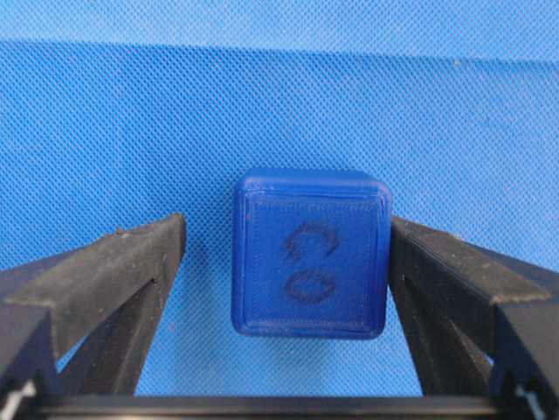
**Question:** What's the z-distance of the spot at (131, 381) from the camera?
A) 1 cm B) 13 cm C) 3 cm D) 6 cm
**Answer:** B

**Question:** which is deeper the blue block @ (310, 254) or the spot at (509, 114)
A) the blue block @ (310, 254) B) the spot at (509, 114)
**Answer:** B

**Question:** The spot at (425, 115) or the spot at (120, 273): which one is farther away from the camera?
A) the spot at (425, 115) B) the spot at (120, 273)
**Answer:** A

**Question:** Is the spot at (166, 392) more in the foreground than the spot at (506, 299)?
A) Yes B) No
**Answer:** B

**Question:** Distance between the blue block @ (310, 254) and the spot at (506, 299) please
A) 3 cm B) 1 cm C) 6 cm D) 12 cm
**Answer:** C

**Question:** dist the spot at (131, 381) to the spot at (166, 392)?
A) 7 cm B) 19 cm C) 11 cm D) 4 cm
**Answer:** A

